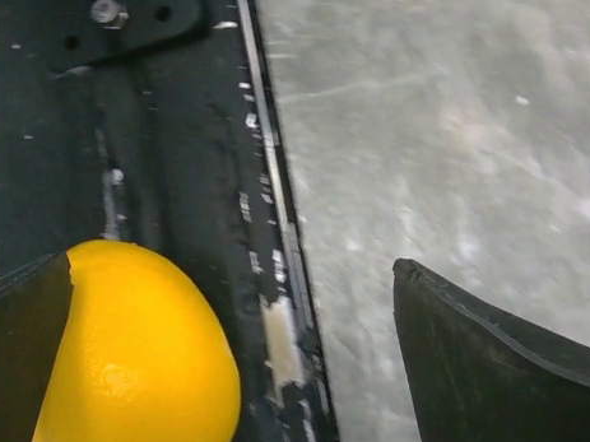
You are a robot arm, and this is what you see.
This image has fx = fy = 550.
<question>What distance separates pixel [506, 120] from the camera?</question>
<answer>7.4 inches</answer>
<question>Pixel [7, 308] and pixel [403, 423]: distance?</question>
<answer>5.3 inches</answer>
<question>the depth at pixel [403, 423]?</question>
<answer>7.5 inches</answer>
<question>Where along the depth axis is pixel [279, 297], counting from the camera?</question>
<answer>7.8 inches</answer>
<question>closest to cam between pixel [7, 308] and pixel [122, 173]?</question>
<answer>Pixel [7, 308]</answer>
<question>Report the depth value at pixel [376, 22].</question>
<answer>7.8 inches</answer>
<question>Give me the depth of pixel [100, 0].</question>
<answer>8.2 inches</answer>
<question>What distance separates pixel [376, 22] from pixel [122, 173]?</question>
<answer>4.3 inches</answer>
